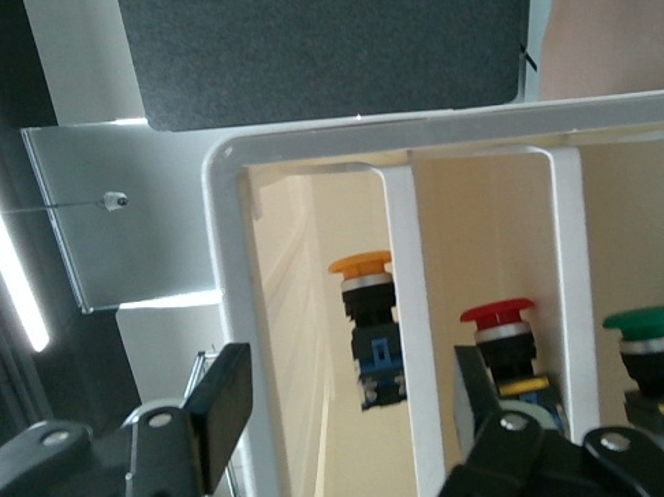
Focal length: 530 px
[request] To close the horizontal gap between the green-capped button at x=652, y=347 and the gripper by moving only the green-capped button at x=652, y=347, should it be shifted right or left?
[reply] left
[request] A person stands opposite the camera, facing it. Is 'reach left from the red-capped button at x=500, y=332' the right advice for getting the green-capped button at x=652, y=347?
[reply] yes
